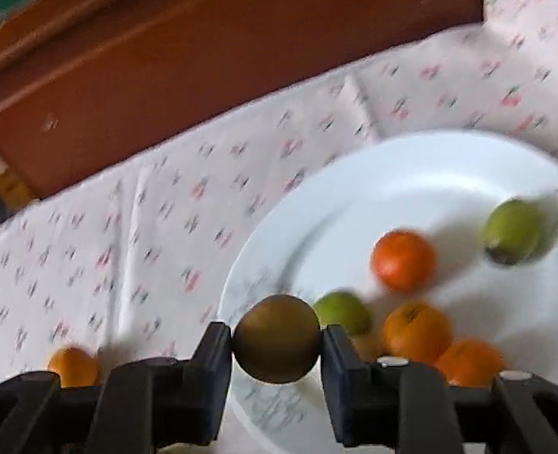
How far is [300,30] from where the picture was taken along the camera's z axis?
402 mm

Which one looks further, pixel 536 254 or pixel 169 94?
pixel 169 94

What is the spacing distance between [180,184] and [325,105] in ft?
0.41

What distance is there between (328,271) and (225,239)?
8.6cm

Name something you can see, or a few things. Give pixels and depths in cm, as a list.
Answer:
- brown fruit (276,338): 14.0 cm

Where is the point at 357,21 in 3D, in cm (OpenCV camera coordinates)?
(5.9, -15.3, 40.0)

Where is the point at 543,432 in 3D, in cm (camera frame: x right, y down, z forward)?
(3.7, 2.9, 6.9)

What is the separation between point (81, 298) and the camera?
0.39m

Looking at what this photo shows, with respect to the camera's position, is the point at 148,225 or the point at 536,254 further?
the point at 148,225

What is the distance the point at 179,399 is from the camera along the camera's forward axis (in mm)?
97

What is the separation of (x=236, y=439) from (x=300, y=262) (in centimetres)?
10.6

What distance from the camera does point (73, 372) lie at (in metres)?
0.32

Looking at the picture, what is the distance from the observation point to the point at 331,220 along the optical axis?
0.33 m

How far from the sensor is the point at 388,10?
0.40 m

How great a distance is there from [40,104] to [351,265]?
290 millimetres

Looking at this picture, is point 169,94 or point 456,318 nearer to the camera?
point 456,318

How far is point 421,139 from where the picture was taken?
0.33 metres

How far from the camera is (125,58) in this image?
15.91 inches
